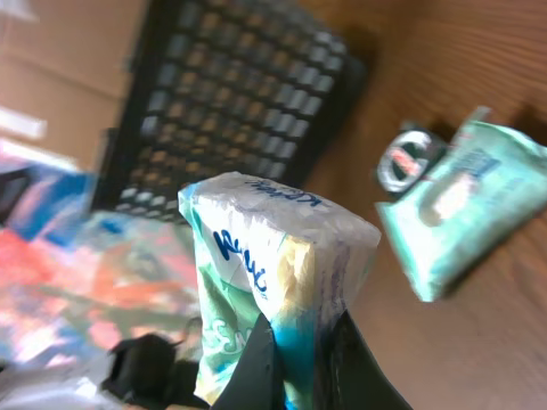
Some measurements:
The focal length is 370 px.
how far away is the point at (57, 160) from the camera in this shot About 94.0 centimeters
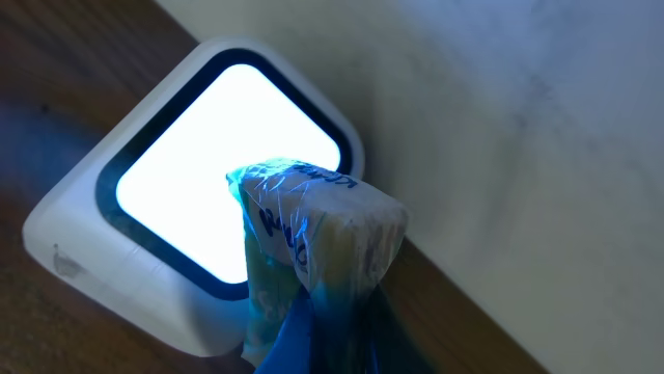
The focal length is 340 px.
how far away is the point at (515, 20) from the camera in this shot About 12.8 centimeters
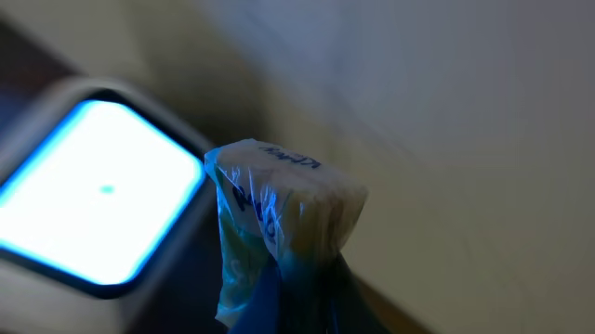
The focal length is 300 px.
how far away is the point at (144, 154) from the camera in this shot About 15.2 centimeters
